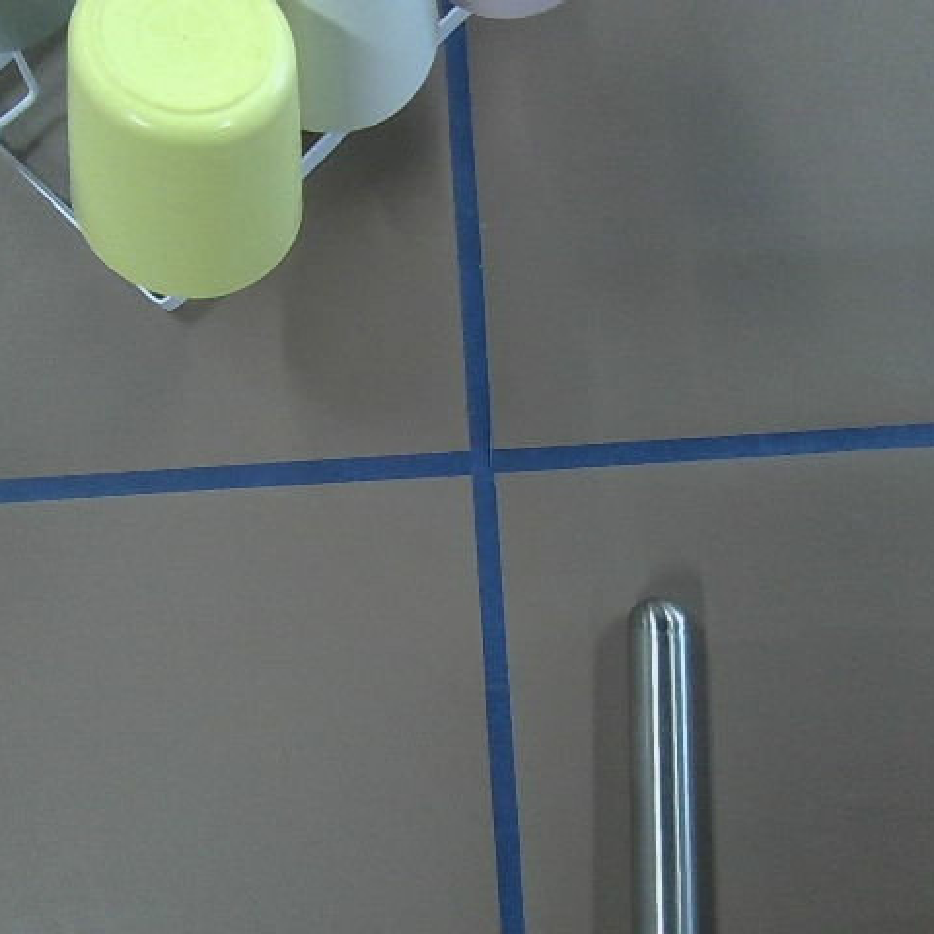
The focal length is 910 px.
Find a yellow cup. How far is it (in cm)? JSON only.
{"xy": [185, 88], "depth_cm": 22.8}
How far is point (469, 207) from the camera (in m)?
0.39
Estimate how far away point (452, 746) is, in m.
0.37
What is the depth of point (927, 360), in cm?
38.2
